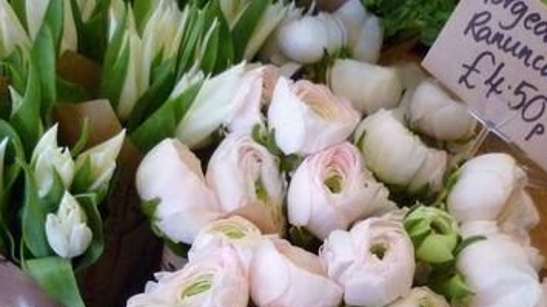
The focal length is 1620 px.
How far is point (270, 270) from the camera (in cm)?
91.3
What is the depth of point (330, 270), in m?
0.934
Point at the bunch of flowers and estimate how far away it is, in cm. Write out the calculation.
Position in the image: (342, 238)
Opposite edges: (153, 224), (536, 252)
Size in the image = sqrt((536 - 153)**2 + (252 - 224)**2) = 384 px
Actual size ~ 22.7 cm
Distance from the camera = focal length * actual size / size in the image = 1620 * 22.7 / 384 = 95.8 cm
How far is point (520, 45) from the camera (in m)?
1.036
